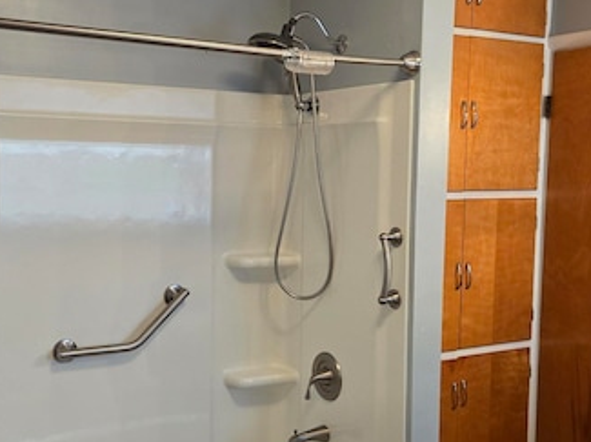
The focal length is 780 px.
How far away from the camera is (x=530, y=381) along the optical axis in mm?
3222

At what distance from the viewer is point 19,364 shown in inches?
95.2

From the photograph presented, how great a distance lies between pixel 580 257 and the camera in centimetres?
304

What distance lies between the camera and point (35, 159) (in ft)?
7.86

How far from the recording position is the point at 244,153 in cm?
282

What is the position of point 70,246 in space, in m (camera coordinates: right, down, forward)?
(-0.74, 0.08, 2.49)

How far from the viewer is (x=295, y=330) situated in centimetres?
293

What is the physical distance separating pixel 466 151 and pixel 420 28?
727 mm

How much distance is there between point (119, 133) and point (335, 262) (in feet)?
2.82

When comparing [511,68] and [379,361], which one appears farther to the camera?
[511,68]

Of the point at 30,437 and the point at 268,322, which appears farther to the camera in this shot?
the point at 268,322

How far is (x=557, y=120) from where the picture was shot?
3.13 m

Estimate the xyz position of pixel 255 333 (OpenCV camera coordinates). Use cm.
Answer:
(-15, 43, 292)

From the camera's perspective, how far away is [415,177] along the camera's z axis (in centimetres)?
238

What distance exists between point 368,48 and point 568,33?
3.25 ft

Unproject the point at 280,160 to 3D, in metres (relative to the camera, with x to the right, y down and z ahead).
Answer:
(-0.06, -0.22, 2.90)

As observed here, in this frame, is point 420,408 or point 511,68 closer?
point 420,408

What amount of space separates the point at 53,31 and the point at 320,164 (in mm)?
1187

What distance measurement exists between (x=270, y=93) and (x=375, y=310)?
2.95 feet

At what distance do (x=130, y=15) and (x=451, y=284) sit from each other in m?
1.52

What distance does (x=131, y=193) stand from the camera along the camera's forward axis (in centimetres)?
259
